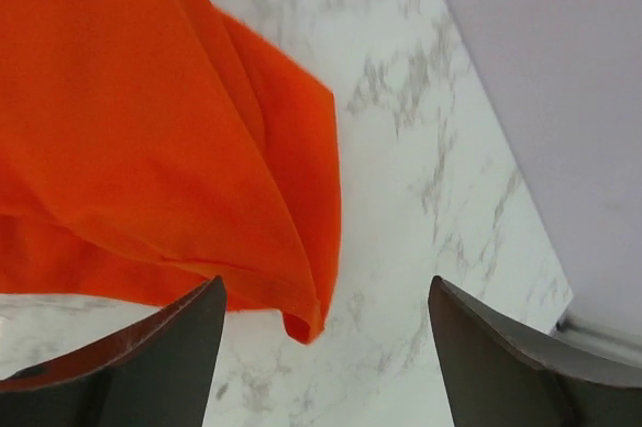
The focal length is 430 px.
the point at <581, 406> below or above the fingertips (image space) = below
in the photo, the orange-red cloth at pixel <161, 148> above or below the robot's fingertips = above
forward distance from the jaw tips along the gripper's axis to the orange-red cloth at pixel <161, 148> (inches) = 3
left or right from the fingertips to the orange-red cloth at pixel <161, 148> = left
